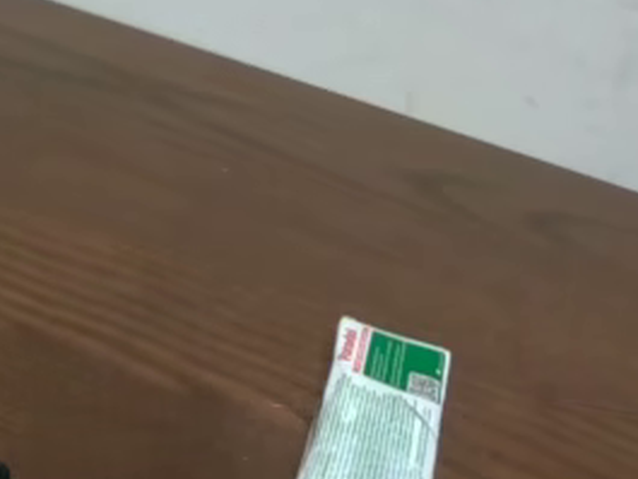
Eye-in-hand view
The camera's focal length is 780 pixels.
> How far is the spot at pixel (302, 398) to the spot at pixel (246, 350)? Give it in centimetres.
4 cm
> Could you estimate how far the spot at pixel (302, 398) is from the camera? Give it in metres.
0.34 m
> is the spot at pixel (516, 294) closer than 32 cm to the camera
no
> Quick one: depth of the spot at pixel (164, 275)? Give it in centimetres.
39 cm
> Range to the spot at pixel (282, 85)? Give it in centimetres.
61 cm
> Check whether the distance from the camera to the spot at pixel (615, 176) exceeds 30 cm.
yes
